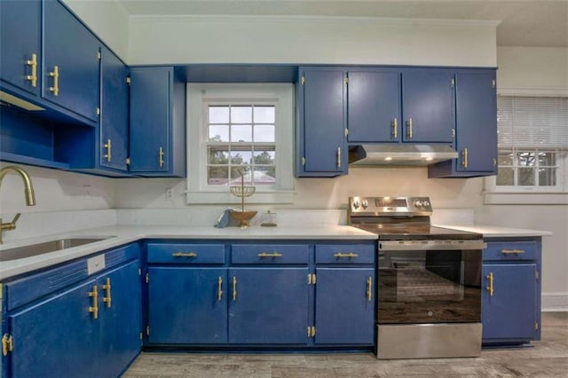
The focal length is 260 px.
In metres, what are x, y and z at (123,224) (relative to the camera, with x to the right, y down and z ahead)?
(-1.56, 0.34, 2.58)

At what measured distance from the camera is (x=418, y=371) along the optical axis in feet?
6.10

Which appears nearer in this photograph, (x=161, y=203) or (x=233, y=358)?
(x=233, y=358)

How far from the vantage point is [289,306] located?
78.1 inches

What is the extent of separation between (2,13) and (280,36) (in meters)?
1.91

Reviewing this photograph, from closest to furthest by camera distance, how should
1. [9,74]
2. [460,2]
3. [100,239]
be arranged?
[9,74] → [100,239] → [460,2]

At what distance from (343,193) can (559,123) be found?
8.16ft

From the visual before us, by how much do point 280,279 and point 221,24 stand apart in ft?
7.70

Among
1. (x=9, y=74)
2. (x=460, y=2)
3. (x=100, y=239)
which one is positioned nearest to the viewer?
(x=9, y=74)

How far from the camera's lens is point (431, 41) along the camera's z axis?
8.33 feet

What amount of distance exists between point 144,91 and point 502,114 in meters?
3.59

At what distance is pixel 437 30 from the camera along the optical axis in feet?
8.32

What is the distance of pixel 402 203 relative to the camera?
2.56 meters

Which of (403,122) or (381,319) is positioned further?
(403,122)

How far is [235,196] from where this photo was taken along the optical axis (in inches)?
103

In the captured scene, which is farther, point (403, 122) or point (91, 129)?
point (403, 122)

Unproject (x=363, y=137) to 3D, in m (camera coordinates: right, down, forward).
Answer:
(0.70, -0.46, 2.33)

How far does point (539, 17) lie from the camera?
7.98ft

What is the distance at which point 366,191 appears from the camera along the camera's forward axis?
269 centimetres

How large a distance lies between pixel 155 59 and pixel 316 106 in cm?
157

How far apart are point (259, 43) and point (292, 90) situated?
20.6 inches

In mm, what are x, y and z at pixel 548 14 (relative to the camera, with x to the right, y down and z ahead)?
(2393, -1581, 2398)

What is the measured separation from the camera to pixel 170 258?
6.48 feet
